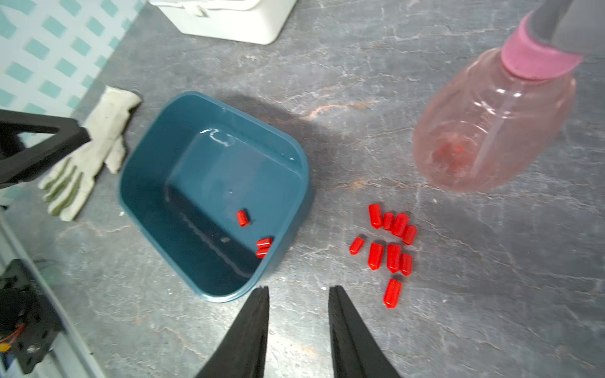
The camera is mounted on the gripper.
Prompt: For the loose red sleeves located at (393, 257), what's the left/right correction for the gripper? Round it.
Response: Right 4 inches

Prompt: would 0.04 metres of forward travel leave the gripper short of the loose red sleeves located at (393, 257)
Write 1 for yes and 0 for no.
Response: 1

